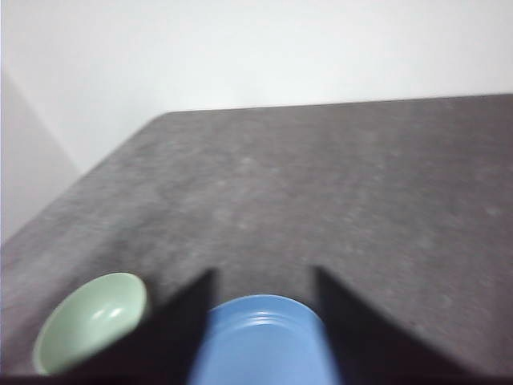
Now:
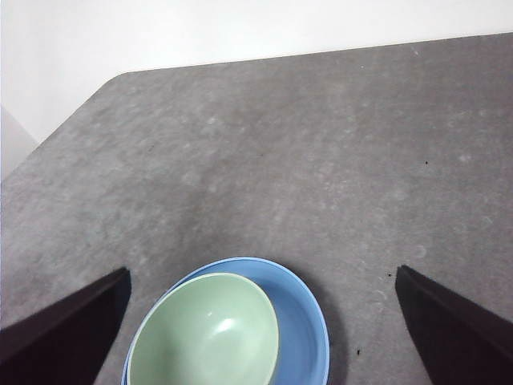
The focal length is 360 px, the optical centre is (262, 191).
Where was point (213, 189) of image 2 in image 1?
[243, 226]
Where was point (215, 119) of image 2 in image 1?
[250, 159]
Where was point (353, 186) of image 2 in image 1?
[380, 232]
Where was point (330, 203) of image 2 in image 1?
[357, 247]
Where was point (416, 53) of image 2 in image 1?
[448, 107]
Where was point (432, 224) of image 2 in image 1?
[459, 275]
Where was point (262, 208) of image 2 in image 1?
[289, 247]
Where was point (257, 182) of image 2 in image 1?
[286, 222]
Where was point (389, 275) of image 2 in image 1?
[413, 323]
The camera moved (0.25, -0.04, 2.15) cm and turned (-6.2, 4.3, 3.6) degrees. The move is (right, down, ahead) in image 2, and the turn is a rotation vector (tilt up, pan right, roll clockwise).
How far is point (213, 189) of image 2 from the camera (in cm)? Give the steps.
Match in image 1: (243, 226)
Lens distortion: small
With the camera's turn undone = (243, 226) rotated by (6.2, -4.3, -3.6) degrees = (217, 189)
Parallax in x = 217 - 213 = 4 px, too small to triangulate
Depth ≈ 52.4 cm
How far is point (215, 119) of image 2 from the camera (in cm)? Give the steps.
Match in image 1: (250, 159)
Lens distortion: small
With the camera's turn undone = (250, 159) rotated by (6.2, -4.3, -3.6) degrees = (219, 121)
Parallax in x = 219 - 215 = 4 px, too small to triangulate
Depth ≈ 65.6 cm
